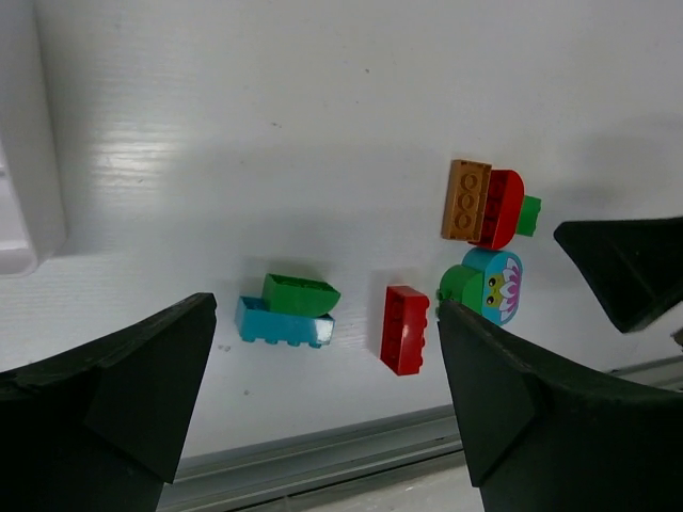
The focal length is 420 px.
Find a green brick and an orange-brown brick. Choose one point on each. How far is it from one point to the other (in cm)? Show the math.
Green brick: at (292, 296), depth ≈ 27.9 cm
Orange-brown brick: at (467, 181), depth ≈ 33.8 cm
Difference across the image ≈ 16.0 cm
Depth difference = 33.8 − 27.9 = 5.9 cm
Total distance = √(difference across the image² + depth difference²) = √(16.0² + 5.9²) = 17.1 cm
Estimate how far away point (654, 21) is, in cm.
38.4
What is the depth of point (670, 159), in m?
0.427
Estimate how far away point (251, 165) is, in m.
0.283
